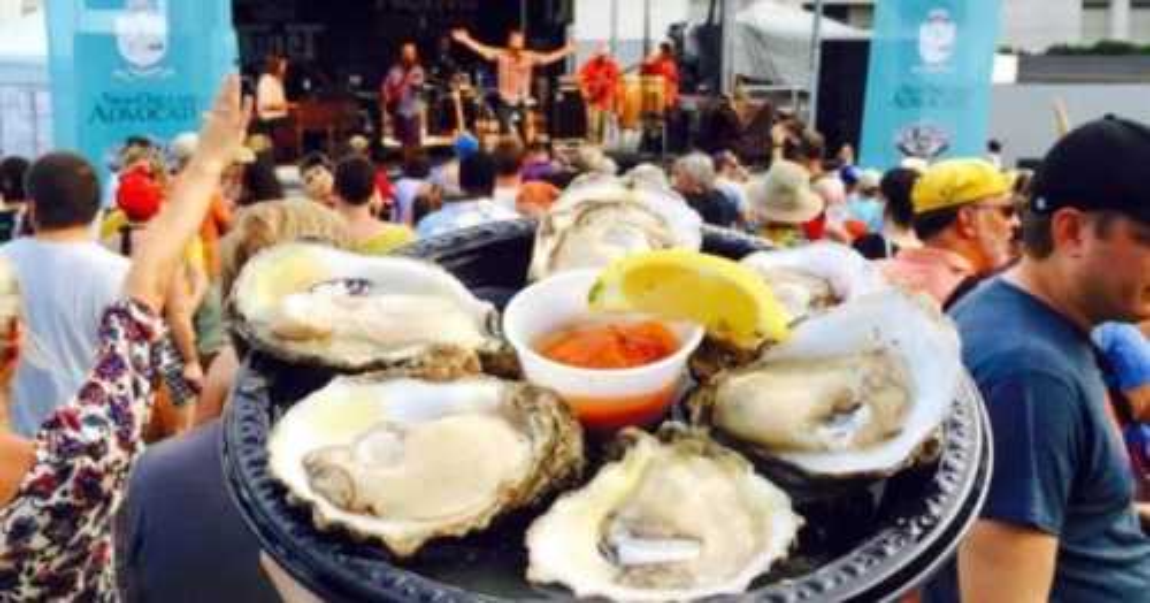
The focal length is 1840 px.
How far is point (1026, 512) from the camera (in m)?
0.768
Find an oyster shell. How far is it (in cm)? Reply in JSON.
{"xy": [424, 454], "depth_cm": 55.3}
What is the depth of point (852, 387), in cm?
57.6
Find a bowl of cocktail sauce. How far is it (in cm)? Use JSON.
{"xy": [599, 353], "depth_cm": 57.2}
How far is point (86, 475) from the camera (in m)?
0.765
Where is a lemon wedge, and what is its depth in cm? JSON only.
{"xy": [693, 295], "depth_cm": 57.1}
